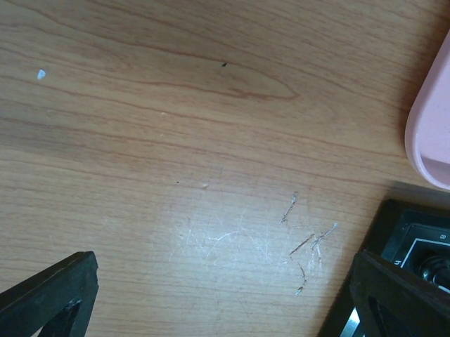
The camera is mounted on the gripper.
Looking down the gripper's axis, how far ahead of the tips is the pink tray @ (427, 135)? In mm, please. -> The pink tray is 65 mm ahead.
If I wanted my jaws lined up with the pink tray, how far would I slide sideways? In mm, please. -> About 106 mm right.
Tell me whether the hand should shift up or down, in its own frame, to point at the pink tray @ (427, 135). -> It's up.
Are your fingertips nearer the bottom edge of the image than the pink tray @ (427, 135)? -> Yes.
